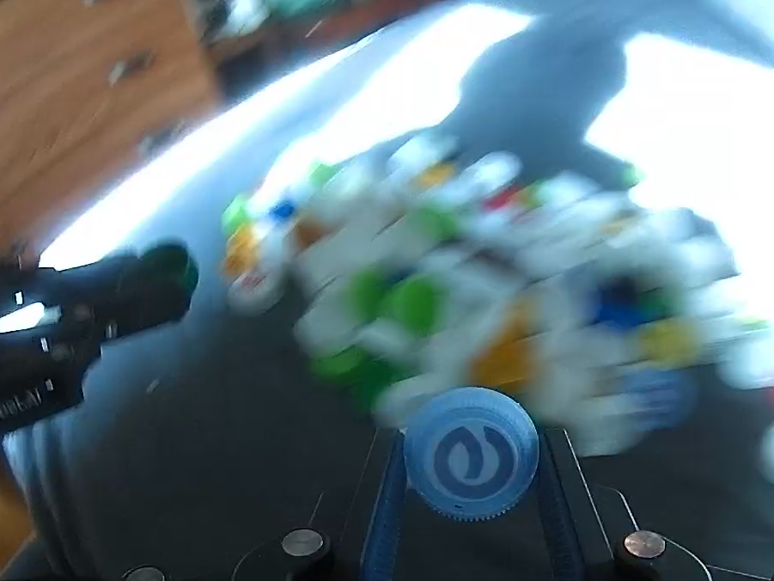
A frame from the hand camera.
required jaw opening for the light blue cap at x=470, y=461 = 30 millimeters
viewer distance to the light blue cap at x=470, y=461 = 112 millimeters
